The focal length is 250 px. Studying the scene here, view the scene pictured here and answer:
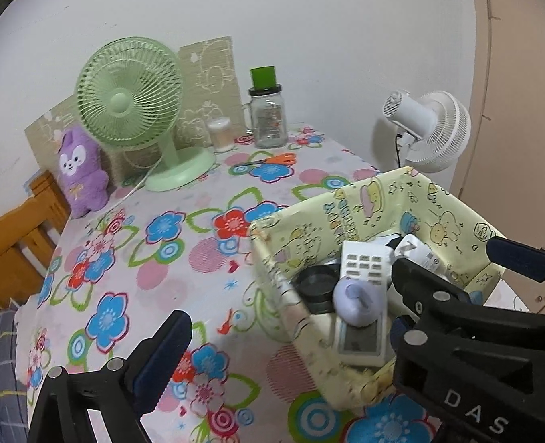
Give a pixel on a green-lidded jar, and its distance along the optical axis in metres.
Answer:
(267, 120), 0.506 metres

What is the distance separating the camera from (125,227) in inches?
16.04

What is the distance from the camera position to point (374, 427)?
138 millimetres

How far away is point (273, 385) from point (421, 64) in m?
1.024

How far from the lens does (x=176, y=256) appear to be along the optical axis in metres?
0.327

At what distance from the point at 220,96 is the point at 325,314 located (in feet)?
1.865

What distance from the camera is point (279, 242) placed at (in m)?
0.218

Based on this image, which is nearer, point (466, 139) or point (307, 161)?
point (307, 161)

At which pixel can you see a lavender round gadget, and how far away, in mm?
(356, 302), 180 mm

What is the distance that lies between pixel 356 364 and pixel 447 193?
0.608 feet

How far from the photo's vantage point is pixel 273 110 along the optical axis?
0.496 metres

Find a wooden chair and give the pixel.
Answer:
[6, 252]

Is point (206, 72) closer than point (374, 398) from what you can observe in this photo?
No

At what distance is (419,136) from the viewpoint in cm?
62.7

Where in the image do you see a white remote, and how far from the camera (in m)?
(364, 267), 0.211 m

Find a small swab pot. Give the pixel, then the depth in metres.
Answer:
(220, 134), 0.551 metres

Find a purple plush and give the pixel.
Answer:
[80,167]

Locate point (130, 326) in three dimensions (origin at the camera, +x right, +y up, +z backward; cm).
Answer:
(-17.8, -12.4, -24.7)

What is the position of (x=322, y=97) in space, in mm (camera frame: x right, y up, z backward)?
(140, 371, -654)

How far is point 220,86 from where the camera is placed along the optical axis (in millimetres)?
549

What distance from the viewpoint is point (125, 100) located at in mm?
310

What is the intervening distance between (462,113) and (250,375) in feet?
2.599

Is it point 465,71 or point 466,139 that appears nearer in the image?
point 466,139
